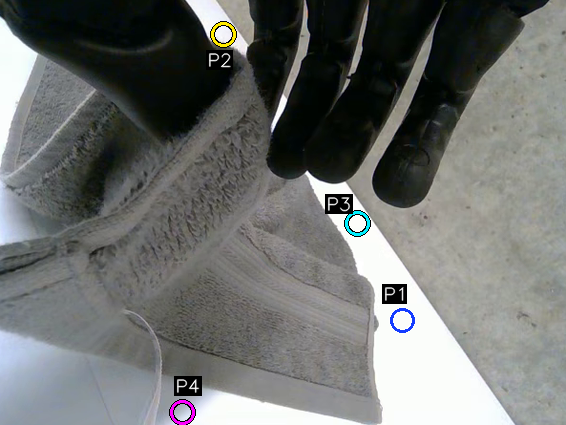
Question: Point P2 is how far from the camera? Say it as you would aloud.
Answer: twenty-nine inches

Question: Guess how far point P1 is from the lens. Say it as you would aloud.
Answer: twenty-one inches

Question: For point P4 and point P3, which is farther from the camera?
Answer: point P3

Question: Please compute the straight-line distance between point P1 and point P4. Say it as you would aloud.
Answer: fourteen inches

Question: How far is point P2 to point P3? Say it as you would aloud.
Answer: eighteen inches

